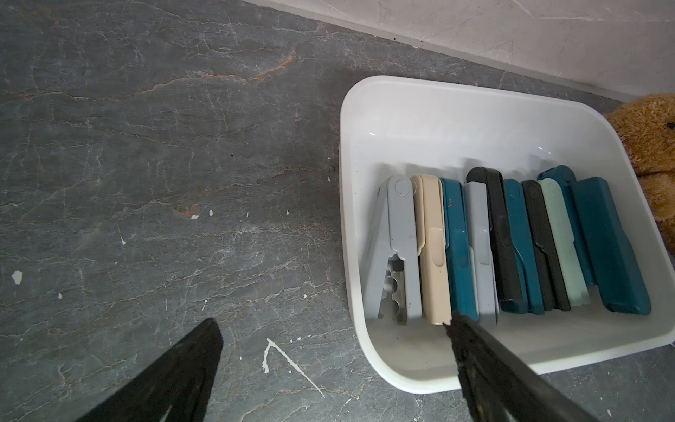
Q: my fingertips and the white storage box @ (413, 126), less than 0.6 metres apart?
A: yes
